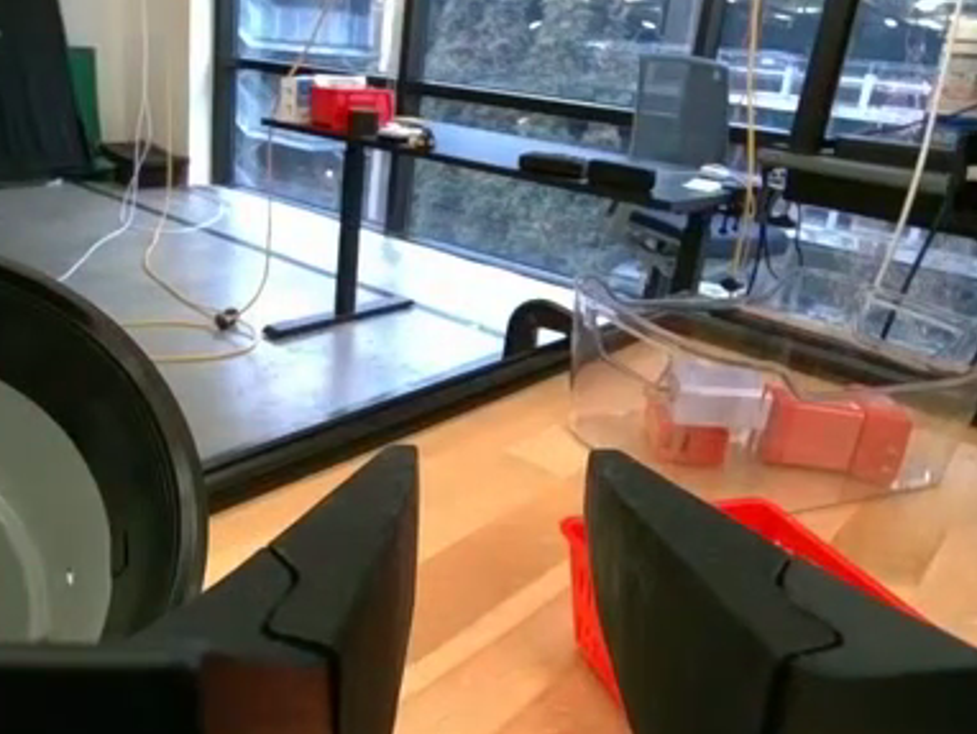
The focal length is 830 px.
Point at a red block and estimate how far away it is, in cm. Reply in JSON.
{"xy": [809, 436], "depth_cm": 53.3}
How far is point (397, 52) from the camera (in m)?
4.468
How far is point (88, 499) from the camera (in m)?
0.207
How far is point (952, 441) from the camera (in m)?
0.537
